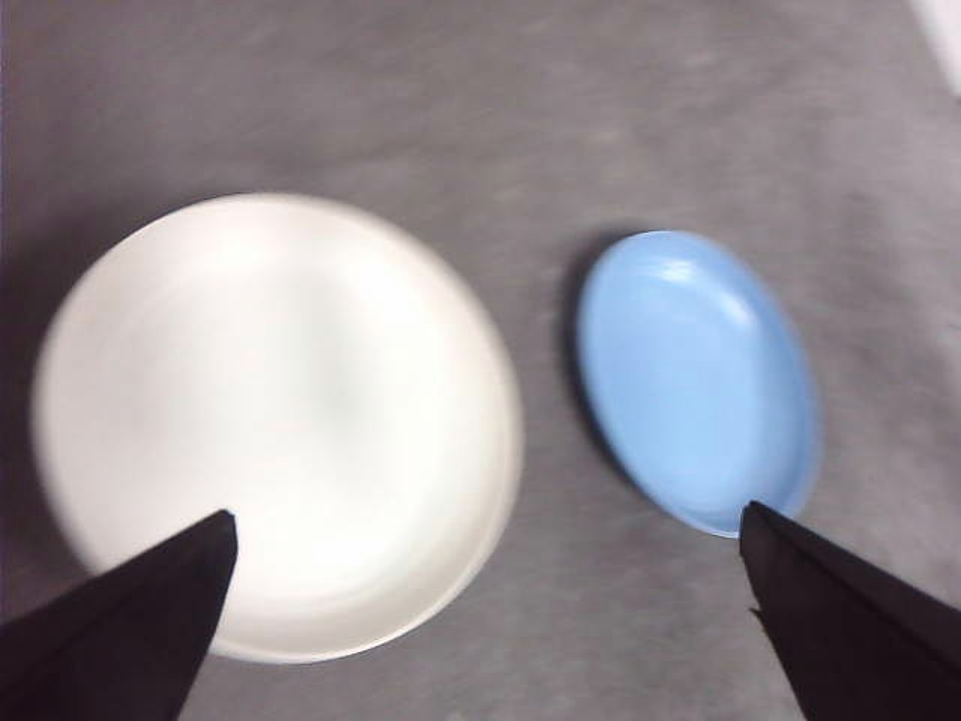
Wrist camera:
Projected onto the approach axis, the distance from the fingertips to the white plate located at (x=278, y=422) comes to 174 millimeters.
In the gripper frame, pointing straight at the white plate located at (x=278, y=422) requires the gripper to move down.
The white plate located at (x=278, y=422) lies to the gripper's left.
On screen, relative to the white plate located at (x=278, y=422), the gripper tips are lower.
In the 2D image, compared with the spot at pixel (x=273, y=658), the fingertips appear higher.
